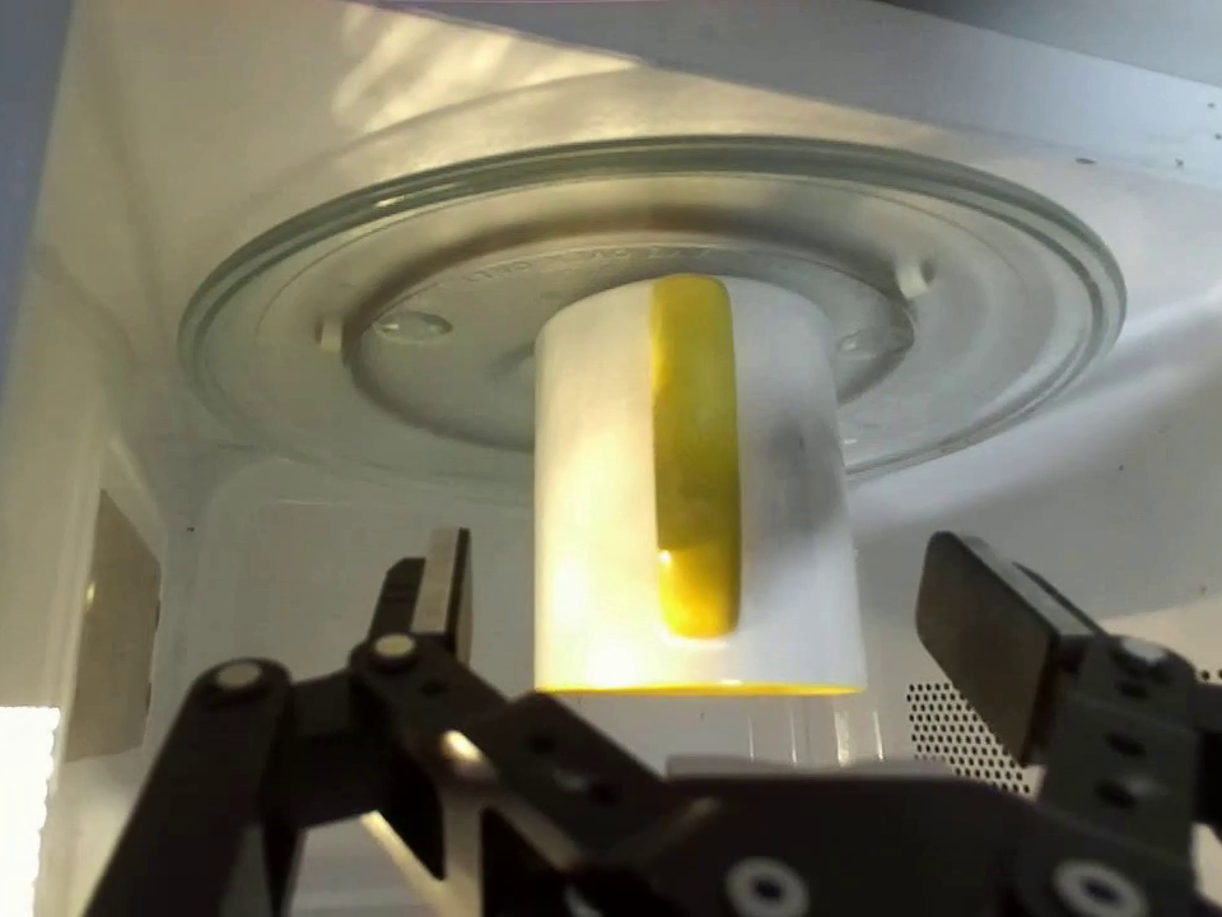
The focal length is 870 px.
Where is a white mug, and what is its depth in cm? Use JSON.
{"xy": [592, 510], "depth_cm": 21.1}
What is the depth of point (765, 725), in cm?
41.4
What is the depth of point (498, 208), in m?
0.191
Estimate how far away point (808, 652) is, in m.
0.199
